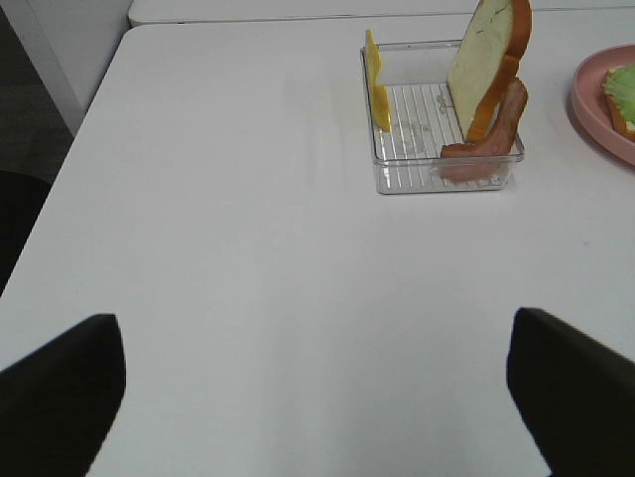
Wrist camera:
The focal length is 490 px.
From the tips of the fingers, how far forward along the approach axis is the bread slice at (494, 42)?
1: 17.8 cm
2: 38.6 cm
2
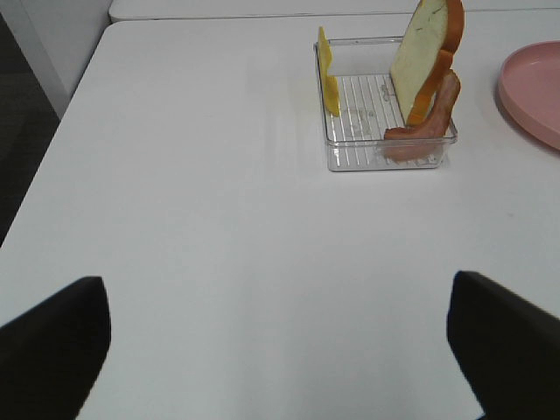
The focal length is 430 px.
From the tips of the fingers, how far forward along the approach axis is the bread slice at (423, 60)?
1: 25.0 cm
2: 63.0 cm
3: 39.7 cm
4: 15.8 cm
3
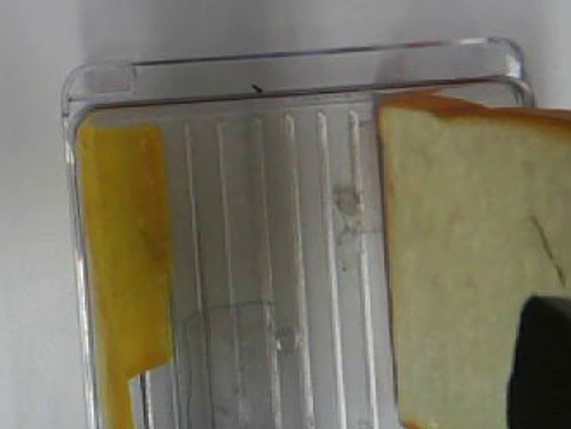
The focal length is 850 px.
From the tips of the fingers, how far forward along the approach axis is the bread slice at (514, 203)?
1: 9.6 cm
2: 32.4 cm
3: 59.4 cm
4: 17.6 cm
1
